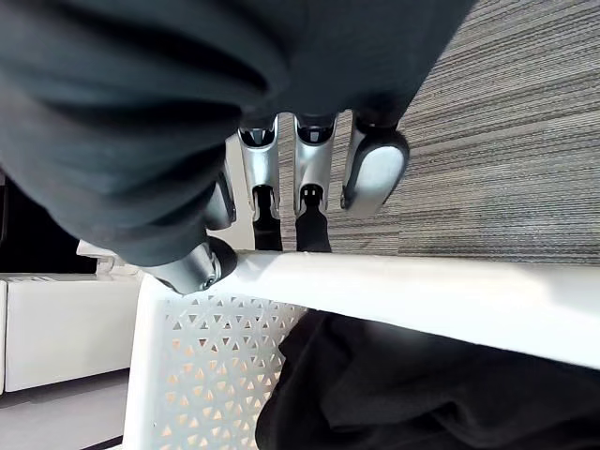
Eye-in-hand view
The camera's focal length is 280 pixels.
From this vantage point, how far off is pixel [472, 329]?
It's about 6.4cm away.
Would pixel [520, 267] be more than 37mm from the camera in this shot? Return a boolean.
True
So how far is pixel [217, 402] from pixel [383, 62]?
roughly 19.7cm
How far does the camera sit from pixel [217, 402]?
17.8cm, roughly.
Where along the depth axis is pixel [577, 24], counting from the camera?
It's 42.3cm away.
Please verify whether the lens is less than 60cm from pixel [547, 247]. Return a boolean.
True
